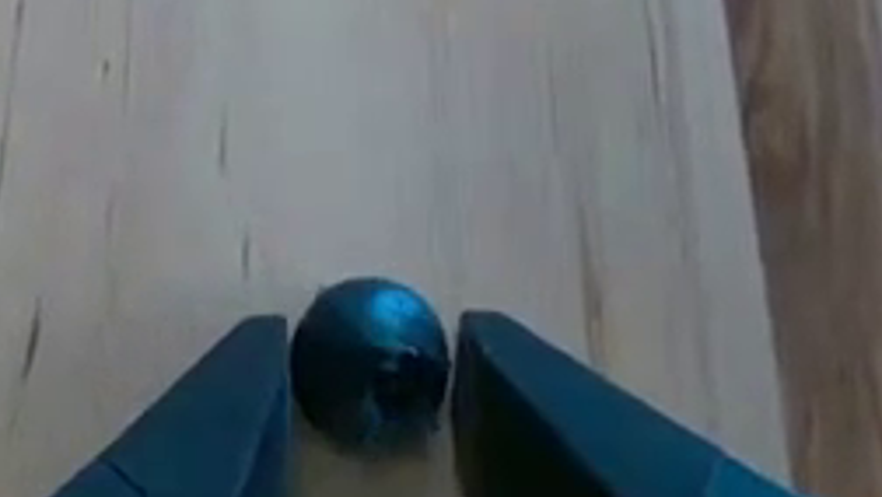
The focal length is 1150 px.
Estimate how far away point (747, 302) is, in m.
0.113
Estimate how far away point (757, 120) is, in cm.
11.9
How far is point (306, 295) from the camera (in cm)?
11.5
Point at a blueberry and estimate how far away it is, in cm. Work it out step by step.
Pixel: (372, 362)
Edge pixels: (369, 278), (369, 453)
Apparent span = 453 - 278 = 175 px
Real span ≈ 1.6 cm
Distance from the camera = focal length · real span / apparent span = 1150 · 1.6 / 175 = 10.5 cm
